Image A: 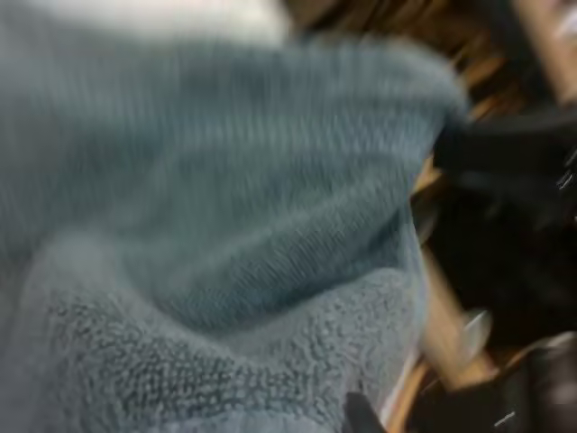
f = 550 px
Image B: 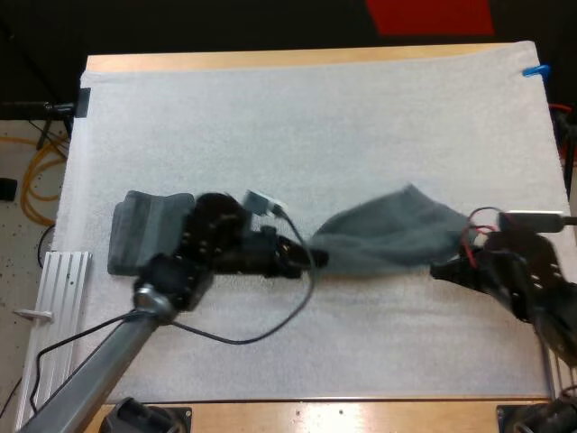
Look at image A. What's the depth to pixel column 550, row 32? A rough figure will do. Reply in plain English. Around 73cm.
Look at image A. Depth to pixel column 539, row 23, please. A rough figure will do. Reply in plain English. About 72cm from the camera.
